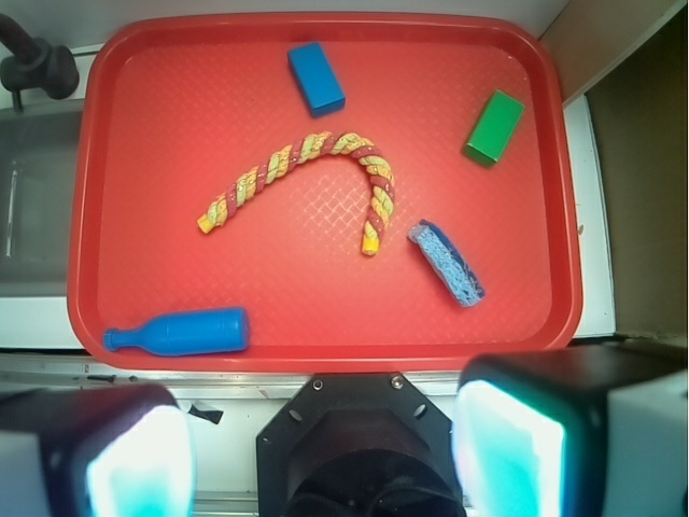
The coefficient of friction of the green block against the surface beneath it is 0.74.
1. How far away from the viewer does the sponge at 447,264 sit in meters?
Its depth is about 0.266 m.
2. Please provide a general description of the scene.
A red tray holds a blue block, a green block, a blue bottle-shaped object, a speckled blue piece resembling a sponge, and a curved, twisted rope-like object in yellow and red. Part of a grey basin is visible to the left of the tray, and the dark parts of a gripper appear along the bottom of the view.
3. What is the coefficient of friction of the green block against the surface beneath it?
0.74
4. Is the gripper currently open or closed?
The gripper is open.
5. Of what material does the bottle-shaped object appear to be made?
Apparently plastic
